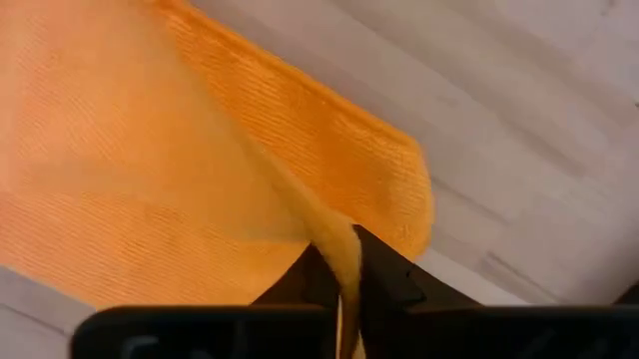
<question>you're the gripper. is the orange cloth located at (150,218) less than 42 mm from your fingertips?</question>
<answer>No</answer>
